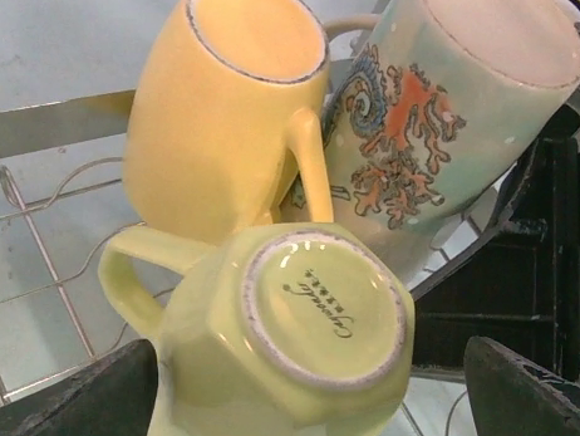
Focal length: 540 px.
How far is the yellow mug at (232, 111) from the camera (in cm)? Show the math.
Real span ≈ 7.6 cm
Endpoints: (130, 114), (320, 110)
Span in the image = √((320 - 130)² + (114 - 110)²) = 190 px
Depth = focal length × real span / span in the image = 540 × 7.6 / 190 = 21.6 cm
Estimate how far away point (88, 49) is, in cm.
35.9
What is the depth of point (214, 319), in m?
0.13
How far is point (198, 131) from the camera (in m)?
0.20
